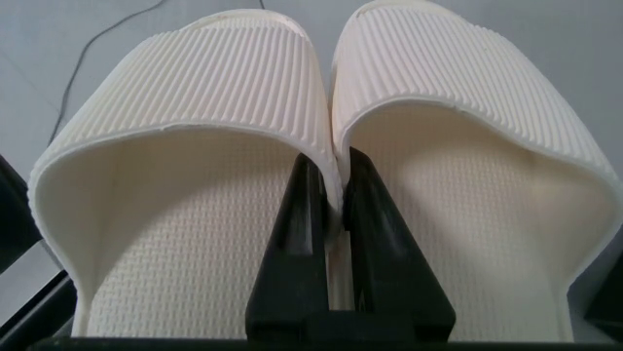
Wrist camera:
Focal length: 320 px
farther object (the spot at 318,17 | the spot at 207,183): The spot at 318,17.
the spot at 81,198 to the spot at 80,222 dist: 0.5 inches.
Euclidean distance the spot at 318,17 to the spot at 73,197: 13.8 inches.
